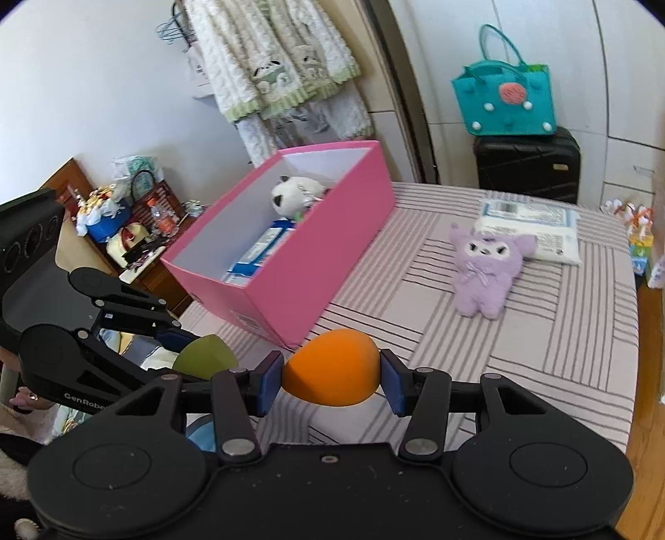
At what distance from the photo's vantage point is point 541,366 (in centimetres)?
22.4

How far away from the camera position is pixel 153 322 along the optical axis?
0.201 meters

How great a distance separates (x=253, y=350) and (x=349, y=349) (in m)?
0.248

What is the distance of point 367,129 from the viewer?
1245 mm

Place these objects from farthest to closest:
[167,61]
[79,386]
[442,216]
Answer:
[167,61] > [442,216] > [79,386]

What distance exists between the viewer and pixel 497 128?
73.6 centimetres

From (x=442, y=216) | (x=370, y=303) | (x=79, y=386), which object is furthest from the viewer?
(x=442, y=216)

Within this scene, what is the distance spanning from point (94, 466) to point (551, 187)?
3.417ft

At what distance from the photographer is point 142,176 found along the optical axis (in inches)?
43.58

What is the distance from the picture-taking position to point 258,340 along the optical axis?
36.7cm

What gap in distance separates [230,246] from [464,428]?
1.341 feet

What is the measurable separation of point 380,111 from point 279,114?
0.498m

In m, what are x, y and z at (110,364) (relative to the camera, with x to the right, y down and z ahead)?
(-0.125, 0.043, 0.142)

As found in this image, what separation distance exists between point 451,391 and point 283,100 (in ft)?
3.526

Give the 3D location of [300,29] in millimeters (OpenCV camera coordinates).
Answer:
(-106, -959, 844)

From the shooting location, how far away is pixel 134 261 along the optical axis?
3.454 feet

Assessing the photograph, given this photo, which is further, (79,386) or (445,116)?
(445,116)

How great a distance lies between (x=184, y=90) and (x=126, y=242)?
2.670 feet

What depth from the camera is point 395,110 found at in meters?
1.152

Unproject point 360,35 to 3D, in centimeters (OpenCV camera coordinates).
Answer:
(12.5, -100.2, 91.9)

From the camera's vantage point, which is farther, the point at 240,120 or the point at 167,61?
the point at 167,61

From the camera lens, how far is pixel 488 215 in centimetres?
34.9

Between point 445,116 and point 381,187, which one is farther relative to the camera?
point 445,116
